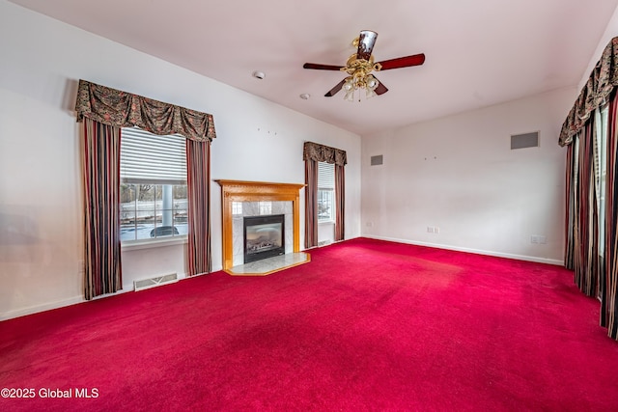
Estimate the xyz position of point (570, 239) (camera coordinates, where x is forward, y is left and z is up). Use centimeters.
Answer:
(359, -411, -53)

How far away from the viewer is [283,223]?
4598mm

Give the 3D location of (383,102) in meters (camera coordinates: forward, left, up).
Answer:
(4.35, -1.42, 1.97)

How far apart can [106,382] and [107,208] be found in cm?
191

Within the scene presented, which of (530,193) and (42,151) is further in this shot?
(530,193)

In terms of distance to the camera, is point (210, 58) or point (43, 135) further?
point (210, 58)

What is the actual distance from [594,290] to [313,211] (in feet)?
13.7

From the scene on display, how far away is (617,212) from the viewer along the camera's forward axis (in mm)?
1870

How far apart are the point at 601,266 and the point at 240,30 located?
4.73 m

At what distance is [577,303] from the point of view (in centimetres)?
250

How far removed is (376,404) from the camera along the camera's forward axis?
1.30 metres

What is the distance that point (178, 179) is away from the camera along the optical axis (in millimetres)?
3283

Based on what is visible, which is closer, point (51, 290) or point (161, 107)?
point (51, 290)

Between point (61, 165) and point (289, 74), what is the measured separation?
2977mm

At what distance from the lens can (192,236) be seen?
3.33 meters

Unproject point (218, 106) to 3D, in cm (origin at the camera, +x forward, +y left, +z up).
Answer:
(368, 145, 160)

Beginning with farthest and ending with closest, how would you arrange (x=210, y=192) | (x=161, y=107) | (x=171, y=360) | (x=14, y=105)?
(x=210, y=192)
(x=161, y=107)
(x=14, y=105)
(x=171, y=360)

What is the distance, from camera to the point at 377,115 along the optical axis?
16.5 ft

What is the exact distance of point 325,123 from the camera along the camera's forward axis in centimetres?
559

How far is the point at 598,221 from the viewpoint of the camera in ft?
8.21

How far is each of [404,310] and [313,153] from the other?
3.65 m

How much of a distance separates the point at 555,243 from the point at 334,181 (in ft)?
14.1

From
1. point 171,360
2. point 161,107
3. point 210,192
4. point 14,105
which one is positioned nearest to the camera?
point 171,360
